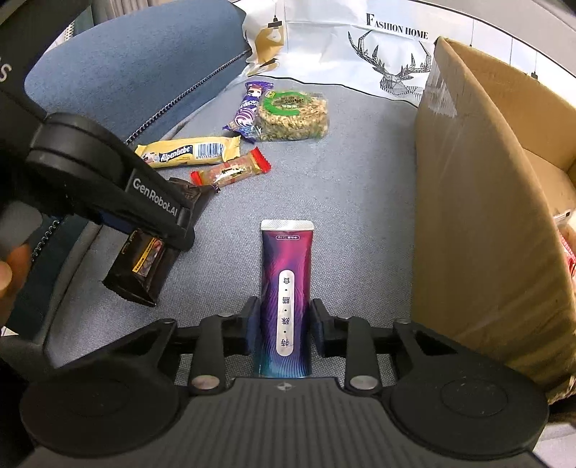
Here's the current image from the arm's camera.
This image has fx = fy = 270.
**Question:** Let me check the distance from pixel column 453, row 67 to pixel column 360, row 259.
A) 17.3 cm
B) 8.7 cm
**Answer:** A

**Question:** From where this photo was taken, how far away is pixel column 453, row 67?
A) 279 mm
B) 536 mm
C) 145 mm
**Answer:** C

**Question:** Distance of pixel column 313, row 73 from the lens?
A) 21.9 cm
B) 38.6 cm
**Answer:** B

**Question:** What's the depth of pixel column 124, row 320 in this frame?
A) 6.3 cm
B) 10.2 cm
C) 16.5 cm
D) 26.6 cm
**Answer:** C

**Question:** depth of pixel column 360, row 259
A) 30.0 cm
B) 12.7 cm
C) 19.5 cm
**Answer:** C

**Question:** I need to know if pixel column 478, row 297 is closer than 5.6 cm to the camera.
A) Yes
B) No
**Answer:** B

